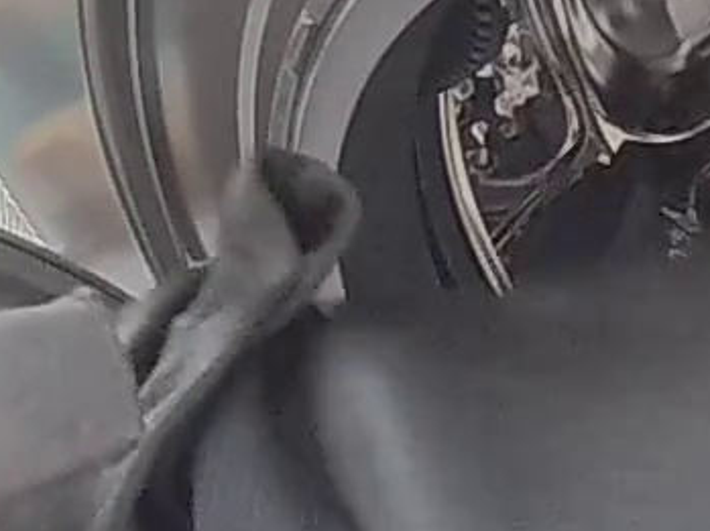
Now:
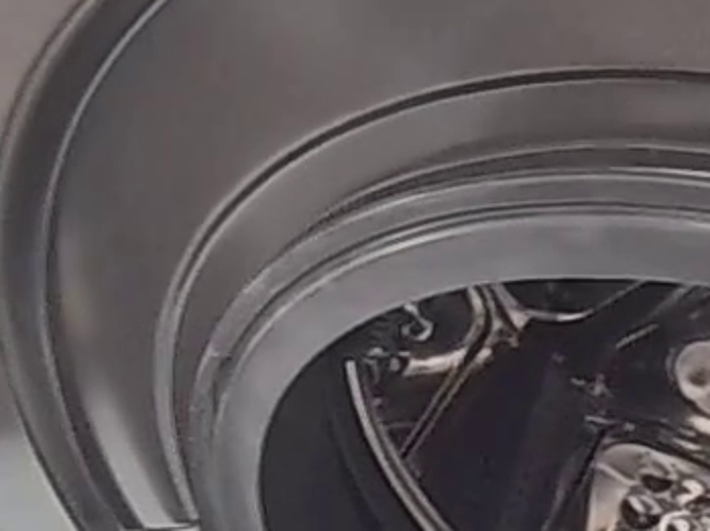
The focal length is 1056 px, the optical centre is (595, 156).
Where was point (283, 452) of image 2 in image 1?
[361, 163]
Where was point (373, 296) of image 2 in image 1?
out of view
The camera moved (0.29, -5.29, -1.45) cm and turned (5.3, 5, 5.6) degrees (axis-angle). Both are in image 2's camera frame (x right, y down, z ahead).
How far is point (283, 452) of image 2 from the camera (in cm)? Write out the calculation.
Same point in image 1: (361, 163)
Lens distortion: too large to triangulate
Estimated depth ≈ 31.0 cm
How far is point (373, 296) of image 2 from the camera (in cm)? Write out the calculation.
Same point in image 1: out of view, so can't triangulate
Estimated depth ≈ 23.0 cm
